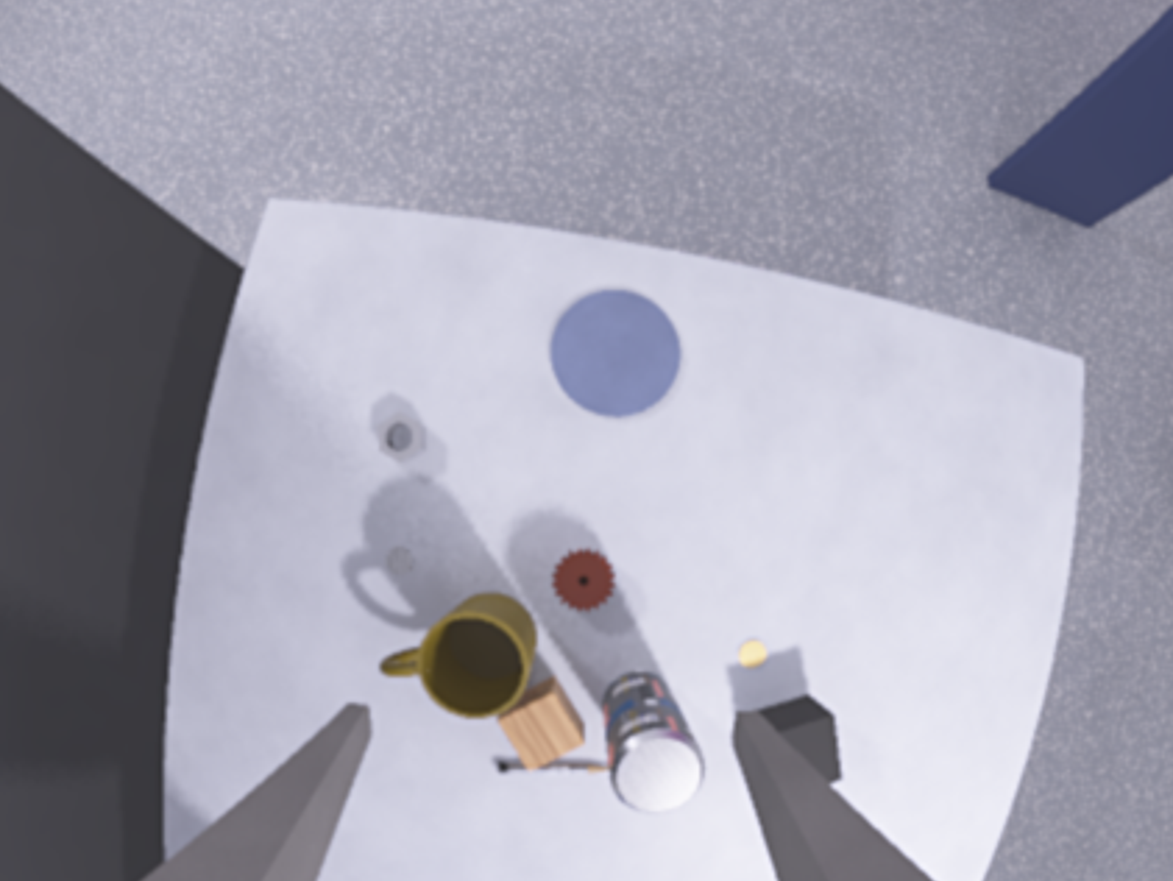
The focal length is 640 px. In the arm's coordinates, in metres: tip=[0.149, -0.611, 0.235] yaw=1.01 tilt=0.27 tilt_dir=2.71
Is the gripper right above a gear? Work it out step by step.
Gear: pixel (583, 589)
Where the gripper would land: (569, 580)
Offset right in the picture ≈ 0.010 m
Offset up in the picture ≈ -0.006 m
Picture right, in the arm's axes = (cos(yaw), sin(yaw)) = (cos(1.01), sin(1.01)) = (0.532, 0.847)
Picture up, in the arm's axes = (-sin(yaw), cos(yaw)) = (-0.847, 0.532)
Move = offset right × picture right + offset up × picture up = 0.010 × (0.532, 0.847) + (-0.006) × (-0.847, 0.532) = (0.010, 0.005) m
Target = tip + move = (0.149, -0.611) + (0.010, 0.005) = (0.159, -0.606) m
Distance to move = √(0.010² + 0.005²) = 0.011 m
Lined up (within 0.02 m)? 0.011 < 0.02, so yes
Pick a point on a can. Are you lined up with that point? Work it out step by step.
Can: pixel (650, 745)
Where the gripper would land: (569, 580)
Offset right in the picture ≈ 0.047 m
Offset up in the picture ≈ -0.077 m
Picture right, in the arm's axes = (cos(yaw), sin(yaw)) = (cos(1.01), sin(1.01)) = (0.532, 0.847)
Picture up, in the arm's axes = (-sin(yaw), cos(yaw)) = (-0.847, 0.532)
Move = offset right × picture right + offset up × picture up = 0.047 × (0.532, 0.847) + (-0.077) × (-0.847, 0.532) = (0.090, -0.001) m
Target = tip + move = (0.149, -0.611) + (0.090, -0.001) = (0.239, -0.612) m
Distance to move = √(0.090² + (-0.001)²) = 0.090 m
Lined up (within 0.02 m)? 0.090 ≥ 0.02, so no
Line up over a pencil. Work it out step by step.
Pencil: pixel (550, 770)
Where the gripper would land: (569, 580)
Offset right in the picture ≈ -0.011 m
Offset up in the picture ≈ -0.148 m
Picture right, in the arm's axes = (cos(yaw), sin(yaw)) = (cos(1.01), sin(1.01)) = (0.532, 0.847)
Picture up, in the arm's axes = (-sin(yaw), cos(yaw)) = (-0.847, 0.532)
Move = offset right × picture right + offset up × picture up = -0.011 × (0.532, 0.847) + (-0.148) × (-0.847, 0.532) = (0.120, -0.088) m
Target = tip + move = (0.149, -0.611) + (0.120, -0.088) = (0.269, -0.699) m
Distance to move = √(0.120² + (-0.088)²) = 0.149 m
Lined up before moving (within 0.02 m)? 0.149 ≥ 0.02, so no
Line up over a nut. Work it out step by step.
Nut: pixel (388, 439)
Where the gripper would land: (569, 580)
Offset right in the picture ≈ -0.135 m
Offset up in the picture ≈ 0.097 m
Picture right, in the arm's axes = (cos(yaw), sin(yaw)) = (cos(1.01), sin(1.01)) = (0.532, 0.847)
Picture up, in the arm's axes = (-sin(yaw), cos(yaw)) = (-0.847, 0.532)
Move = offset right × picture right + offset up × picture up = -0.135 × (0.532, 0.847) + 0.097 × (-0.847, 0.532) = (-0.154, -0.063) m
Target = tip + move = (0.149, -0.611) + (-0.154, -0.063) = (-0.005, -0.674) m
Distance to move = √((-0.154)² + (-0.063)²) = 0.166 m
Lined up before moving (within 0.02 m)? 0.166 ≥ 0.02, so no
